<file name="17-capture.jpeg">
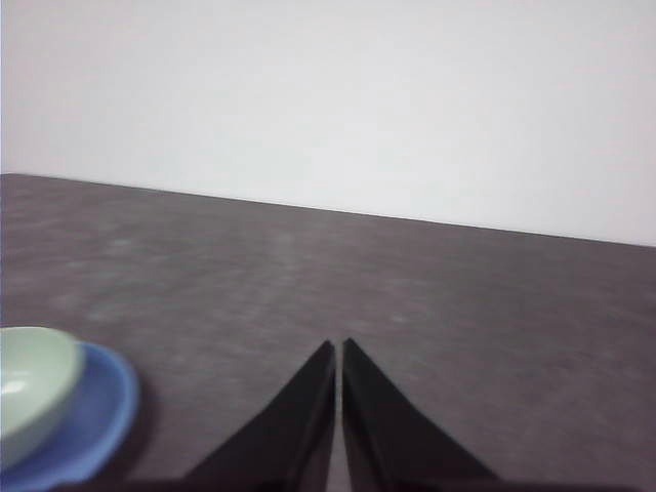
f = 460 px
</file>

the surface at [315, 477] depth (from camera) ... 4 inches
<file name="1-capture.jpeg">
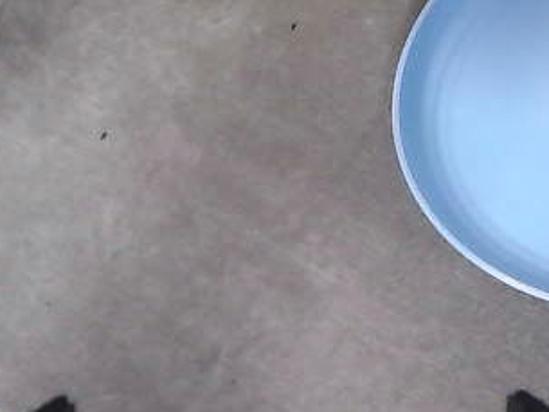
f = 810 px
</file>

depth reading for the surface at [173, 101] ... 18 inches
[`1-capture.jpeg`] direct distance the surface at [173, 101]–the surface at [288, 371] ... 7 inches
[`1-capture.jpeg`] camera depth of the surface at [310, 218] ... 15 inches
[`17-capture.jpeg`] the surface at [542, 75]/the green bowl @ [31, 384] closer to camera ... The green bowl @ [31, 384]
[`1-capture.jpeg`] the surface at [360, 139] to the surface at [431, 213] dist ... 3 inches
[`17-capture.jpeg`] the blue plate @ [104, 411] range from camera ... 15 inches
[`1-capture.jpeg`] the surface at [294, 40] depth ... 17 inches
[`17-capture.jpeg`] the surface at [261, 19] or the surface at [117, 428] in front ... The surface at [117, 428]
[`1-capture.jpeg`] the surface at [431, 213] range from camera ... 13 inches
